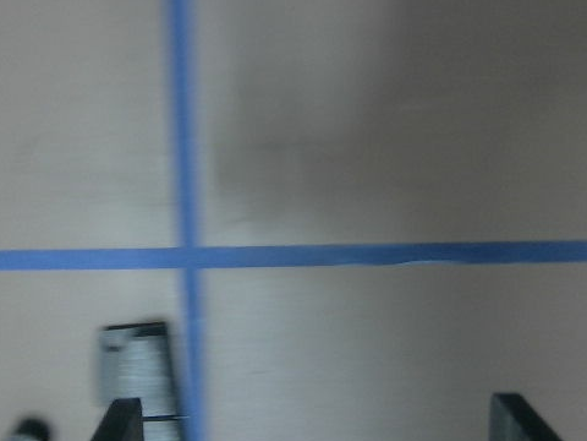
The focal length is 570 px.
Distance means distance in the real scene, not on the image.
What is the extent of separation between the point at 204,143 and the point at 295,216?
0.177 feet

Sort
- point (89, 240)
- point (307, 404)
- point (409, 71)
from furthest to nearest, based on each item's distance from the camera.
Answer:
point (307, 404) > point (89, 240) > point (409, 71)

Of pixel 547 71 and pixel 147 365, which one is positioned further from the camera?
pixel 147 365

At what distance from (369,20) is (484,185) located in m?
0.09

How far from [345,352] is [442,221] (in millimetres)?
80

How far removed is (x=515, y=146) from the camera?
0.26 meters

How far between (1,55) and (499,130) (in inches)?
8.88

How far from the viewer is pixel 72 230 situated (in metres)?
0.27

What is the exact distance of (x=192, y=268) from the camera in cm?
27.4

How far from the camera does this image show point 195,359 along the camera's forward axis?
28.7 centimetres

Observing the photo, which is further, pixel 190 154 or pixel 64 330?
pixel 64 330

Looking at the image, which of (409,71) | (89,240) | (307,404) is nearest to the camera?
(409,71)

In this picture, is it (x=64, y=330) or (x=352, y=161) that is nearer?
(x=352, y=161)

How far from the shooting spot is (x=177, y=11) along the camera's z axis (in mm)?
243

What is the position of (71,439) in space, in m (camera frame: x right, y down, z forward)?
(-0.118, 0.116, 0.299)

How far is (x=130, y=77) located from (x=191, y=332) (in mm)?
126

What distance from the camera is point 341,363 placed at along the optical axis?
0.943ft

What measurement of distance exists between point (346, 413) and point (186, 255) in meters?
0.12

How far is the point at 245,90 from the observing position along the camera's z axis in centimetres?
25.2

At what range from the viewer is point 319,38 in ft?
0.81

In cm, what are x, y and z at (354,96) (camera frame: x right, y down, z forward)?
(2.7, -5.5, 25.2)

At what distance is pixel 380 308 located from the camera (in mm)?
279

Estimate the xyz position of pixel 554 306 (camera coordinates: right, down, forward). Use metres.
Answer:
(0.125, 0.041, 0.279)
